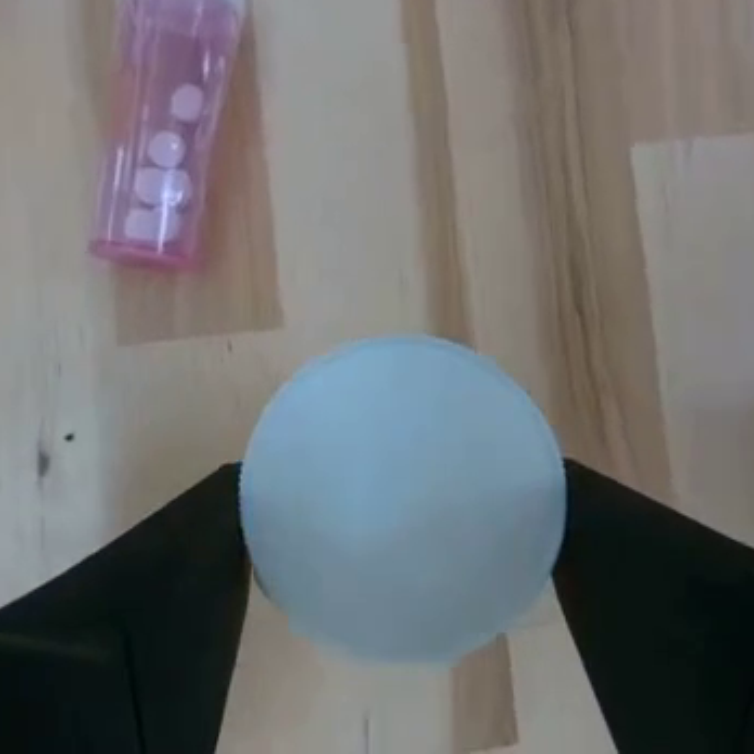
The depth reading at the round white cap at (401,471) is 9 cm.
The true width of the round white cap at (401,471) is 4 cm.
